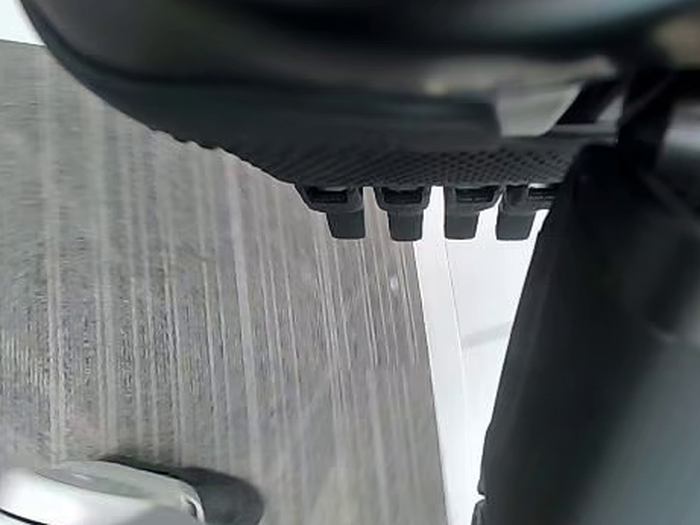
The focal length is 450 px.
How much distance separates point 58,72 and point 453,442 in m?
0.722

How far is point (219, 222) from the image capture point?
0.673 metres

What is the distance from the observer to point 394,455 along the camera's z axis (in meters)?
0.653

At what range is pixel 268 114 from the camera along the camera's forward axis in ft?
0.194

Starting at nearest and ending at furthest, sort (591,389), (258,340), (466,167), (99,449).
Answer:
(591,389)
(466,167)
(99,449)
(258,340)

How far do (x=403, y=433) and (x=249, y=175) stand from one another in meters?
0.447

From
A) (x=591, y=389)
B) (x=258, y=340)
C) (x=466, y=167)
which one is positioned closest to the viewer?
(x=591, y=389)

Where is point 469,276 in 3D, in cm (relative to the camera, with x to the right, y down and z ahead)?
(17.0, 1.9, 62.8)

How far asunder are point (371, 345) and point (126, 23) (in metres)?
0.661

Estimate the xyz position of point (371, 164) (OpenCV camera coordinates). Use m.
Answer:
(0.004, -0.015, 0.074)

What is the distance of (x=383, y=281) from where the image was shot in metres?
0.736

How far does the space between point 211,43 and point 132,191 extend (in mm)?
653

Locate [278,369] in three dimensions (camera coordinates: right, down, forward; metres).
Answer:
(-0.097, 0.149, 0.635)

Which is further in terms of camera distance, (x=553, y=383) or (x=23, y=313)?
(x=23, y=313)

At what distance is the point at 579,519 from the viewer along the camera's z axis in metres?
0.052

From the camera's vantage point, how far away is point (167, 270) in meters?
0.629

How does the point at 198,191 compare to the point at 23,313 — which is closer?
the point at 23,313

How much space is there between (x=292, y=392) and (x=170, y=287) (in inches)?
8.11

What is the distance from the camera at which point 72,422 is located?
0.542m

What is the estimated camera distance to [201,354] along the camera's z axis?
0.608 m

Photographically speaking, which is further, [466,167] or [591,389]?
[466,167]

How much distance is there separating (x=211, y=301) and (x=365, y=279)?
0.225 metres

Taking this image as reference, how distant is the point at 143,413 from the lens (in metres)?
0.566
